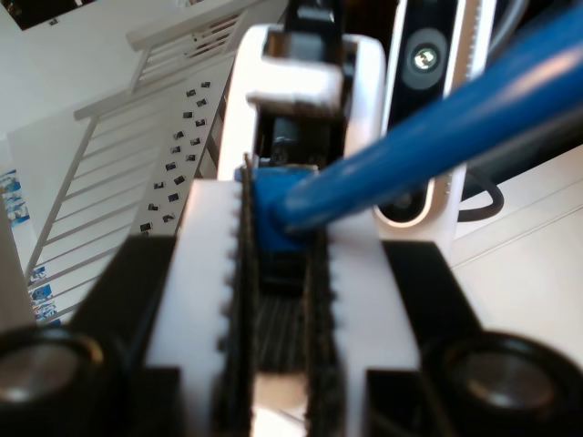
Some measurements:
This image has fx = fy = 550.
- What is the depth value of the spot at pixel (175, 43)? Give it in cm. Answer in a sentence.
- The distance from the camera to the spot at pixel (175, 43) is 277.2 cm.
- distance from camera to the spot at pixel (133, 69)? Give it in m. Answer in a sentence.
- The spot at pixel (133, 69) lies at roughly 2.699 m from the camera.
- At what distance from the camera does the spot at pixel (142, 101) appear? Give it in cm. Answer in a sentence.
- The spot at pixel (142, 101) sits 270.4 cm from the camera.
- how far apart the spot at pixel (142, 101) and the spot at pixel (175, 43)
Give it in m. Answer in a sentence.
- Measured point to point, the spot at pixel (142, 101) and the spot at pixel (175, 43) are 0.342 m apart.
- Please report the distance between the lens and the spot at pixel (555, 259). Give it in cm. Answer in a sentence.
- The camera is separated from the spot at pixel (555, 259) by 149.4 cm.
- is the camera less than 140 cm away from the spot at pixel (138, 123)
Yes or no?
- No.
